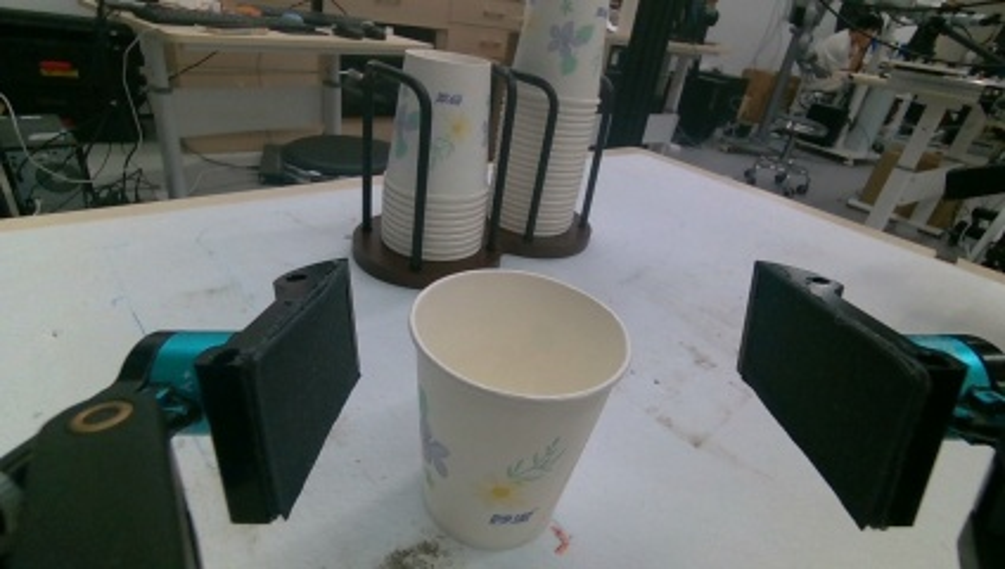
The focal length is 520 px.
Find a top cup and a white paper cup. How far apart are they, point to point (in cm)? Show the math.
Top cup: pixel (560, 48), depth ≈ 34.6 cm
White paper cup: pixel (522, 342), depth ≈ 20.1 cm
Offset across the image ≈ 18.4 cm
Depth offset = 34.6 - 20.1 = 14.5 cm
Distance = sqrt(offset across the image^2 + depth offset^2) = sqrt(18.4^2 + 14.5^2) = 23.4 cm
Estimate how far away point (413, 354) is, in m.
0.278
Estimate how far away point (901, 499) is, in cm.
7.0
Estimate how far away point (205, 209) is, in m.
0.392
